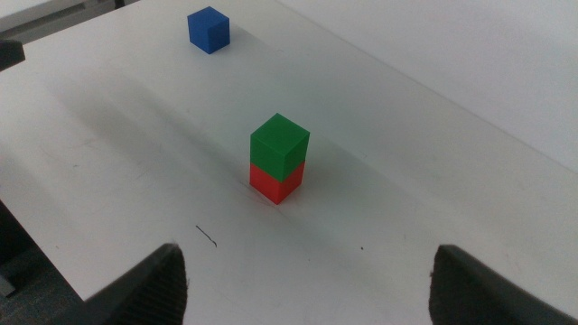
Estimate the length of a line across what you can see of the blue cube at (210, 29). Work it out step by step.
Actual size ≈ 6.7 cm
Opposite edges: (189, 32), (229, 28)
Size in the image = √((229 - 189)² + (32 - 28)²) = 40 px
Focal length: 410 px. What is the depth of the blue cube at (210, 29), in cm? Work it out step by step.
Depth = focal length · actual size / size in the image = 410 · 6.7 / 40 = 68.7 cm
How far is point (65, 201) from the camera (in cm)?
50.5
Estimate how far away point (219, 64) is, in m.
0.68
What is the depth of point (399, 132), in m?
0.63
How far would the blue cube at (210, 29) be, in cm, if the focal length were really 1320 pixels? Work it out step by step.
Depth = focal length · actual size / size in the image = 1320 · 6.7 / 40 = 221.1 cm
